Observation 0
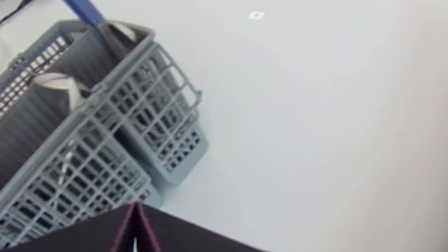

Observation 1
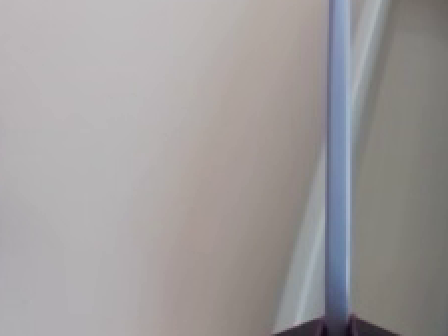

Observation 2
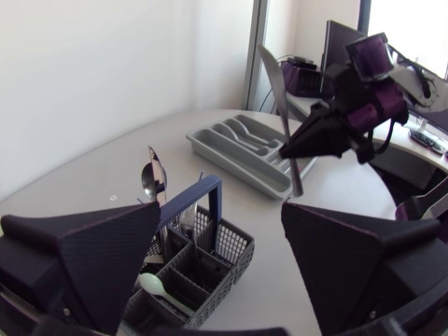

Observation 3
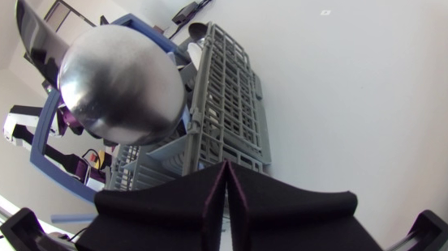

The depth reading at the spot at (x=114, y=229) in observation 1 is 25.3cm.
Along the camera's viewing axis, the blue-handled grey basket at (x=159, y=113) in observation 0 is 22.1cm out.
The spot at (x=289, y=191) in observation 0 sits 22.8cm from the camera.
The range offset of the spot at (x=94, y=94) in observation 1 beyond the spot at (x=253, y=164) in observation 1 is 4.9cm.
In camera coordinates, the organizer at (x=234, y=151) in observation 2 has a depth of 63.0cm.
